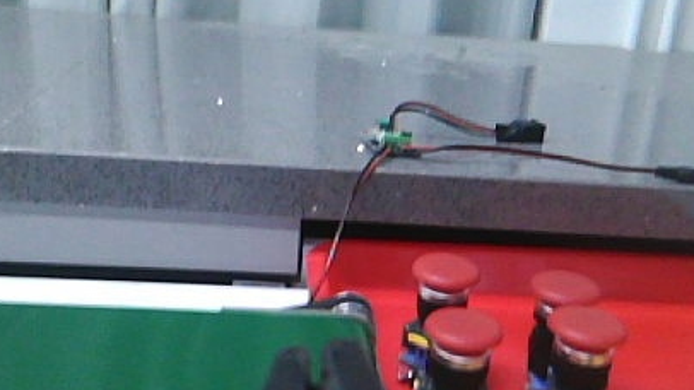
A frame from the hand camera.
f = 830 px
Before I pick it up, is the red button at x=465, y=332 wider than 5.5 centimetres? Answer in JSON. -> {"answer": false}
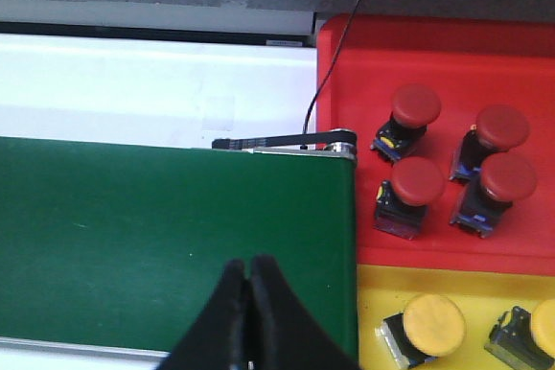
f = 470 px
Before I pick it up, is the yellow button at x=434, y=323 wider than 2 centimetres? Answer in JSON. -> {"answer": true}
